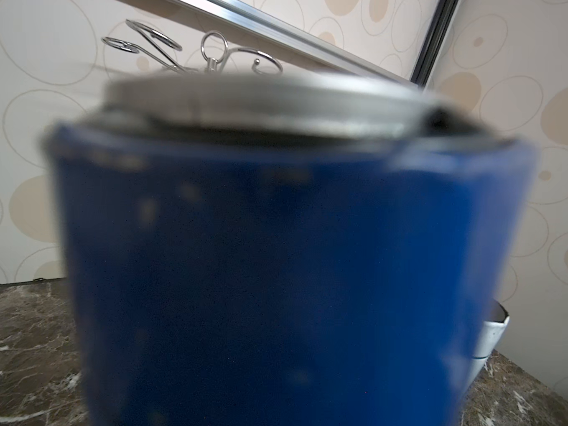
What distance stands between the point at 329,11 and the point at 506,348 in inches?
29.51

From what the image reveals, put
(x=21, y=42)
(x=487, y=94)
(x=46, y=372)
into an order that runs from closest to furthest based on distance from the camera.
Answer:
(x=46, y=372) < (x=21, y=42) < (x=487, y=94)

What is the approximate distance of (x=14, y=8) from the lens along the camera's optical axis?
1.010 feet

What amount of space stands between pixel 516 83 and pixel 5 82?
88.4 centimetres

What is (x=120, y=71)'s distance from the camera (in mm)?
394

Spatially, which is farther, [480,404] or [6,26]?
[480,404]

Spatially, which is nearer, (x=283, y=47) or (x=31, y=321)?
(x=31, y=321)

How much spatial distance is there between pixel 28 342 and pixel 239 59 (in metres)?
0.490

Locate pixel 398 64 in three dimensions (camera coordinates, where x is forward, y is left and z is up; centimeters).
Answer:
(71.3, -27.9, 34.2)

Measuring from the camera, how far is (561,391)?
571 millimetres

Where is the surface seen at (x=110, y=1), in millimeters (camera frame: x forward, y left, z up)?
(356, 230, 262)

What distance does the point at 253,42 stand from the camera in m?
0.483

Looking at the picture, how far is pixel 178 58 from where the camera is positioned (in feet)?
1.405

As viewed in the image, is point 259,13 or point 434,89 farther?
point 434,89

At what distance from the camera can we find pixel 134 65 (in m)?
0.401

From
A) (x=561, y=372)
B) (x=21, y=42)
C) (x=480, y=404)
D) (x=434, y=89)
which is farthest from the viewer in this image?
(x=434, y=89)

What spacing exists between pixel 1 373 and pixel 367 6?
795 millimetres

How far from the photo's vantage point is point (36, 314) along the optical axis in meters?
0.349

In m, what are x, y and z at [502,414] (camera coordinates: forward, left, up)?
(0.438, -0.323, -0.281)

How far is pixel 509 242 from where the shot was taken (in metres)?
0.631

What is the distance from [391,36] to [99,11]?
592 millimetres

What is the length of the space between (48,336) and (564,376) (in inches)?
34.27

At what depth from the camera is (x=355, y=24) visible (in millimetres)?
590
